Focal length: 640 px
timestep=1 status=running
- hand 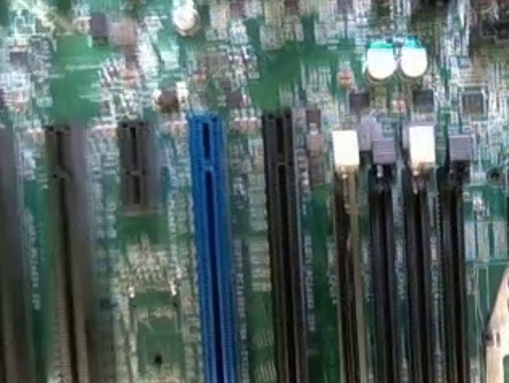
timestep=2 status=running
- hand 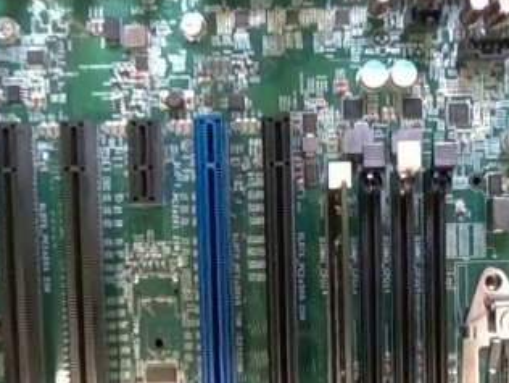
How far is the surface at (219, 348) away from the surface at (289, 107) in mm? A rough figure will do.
I get 79 mm.

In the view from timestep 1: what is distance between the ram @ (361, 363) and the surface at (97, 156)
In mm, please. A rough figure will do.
It's about 99 mm.

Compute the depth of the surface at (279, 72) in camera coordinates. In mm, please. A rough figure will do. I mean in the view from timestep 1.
Around 192 mm.

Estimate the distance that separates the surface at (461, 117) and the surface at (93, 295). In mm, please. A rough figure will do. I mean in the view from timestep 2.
I'd say 130 mm.

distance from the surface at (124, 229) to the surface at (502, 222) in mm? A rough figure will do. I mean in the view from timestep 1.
My estimate is 112 mm.

